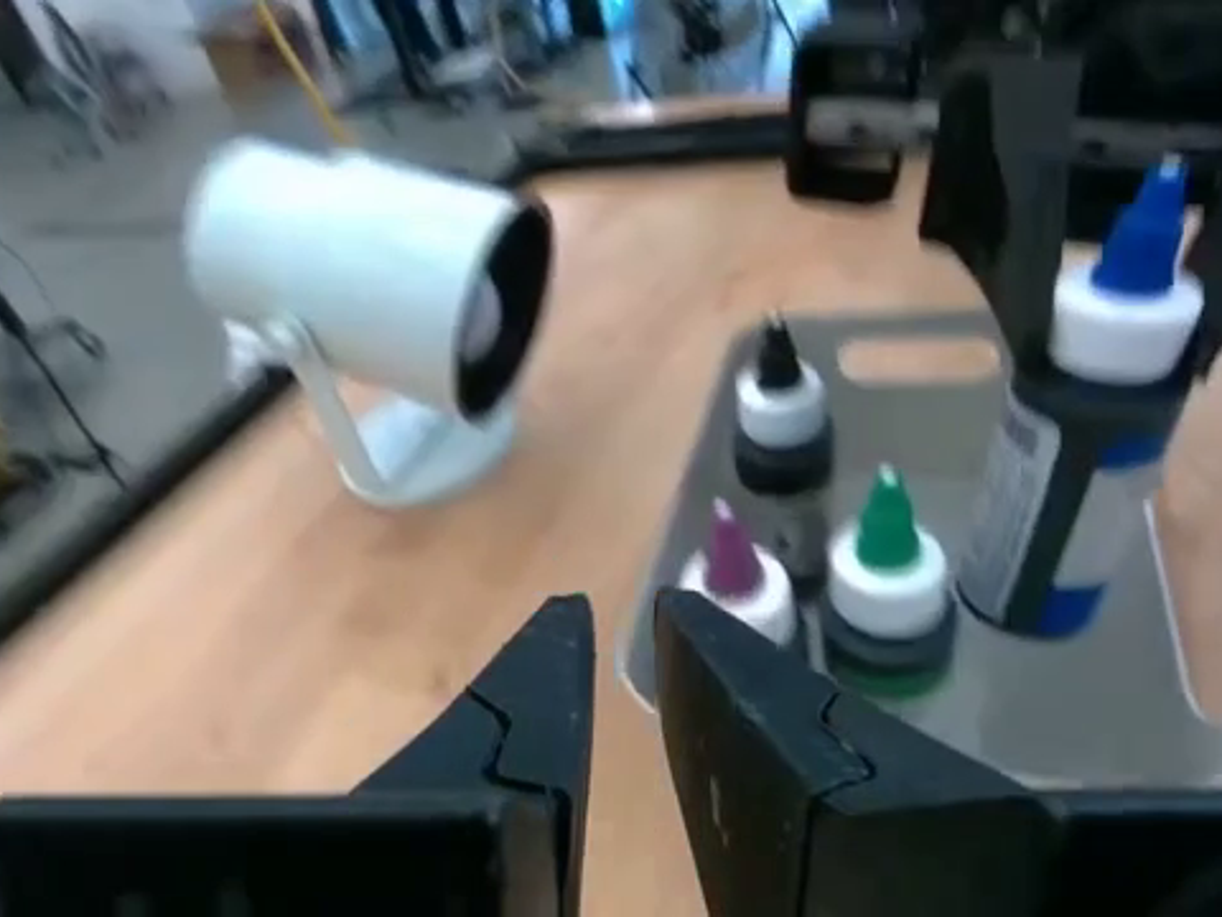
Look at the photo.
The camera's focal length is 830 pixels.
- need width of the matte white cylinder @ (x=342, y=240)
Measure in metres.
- 0.093 metres
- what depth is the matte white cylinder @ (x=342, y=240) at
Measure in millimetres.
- Somewhere near 357 millimetres.
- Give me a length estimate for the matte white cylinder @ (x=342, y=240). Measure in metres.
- close to 0.174 metres
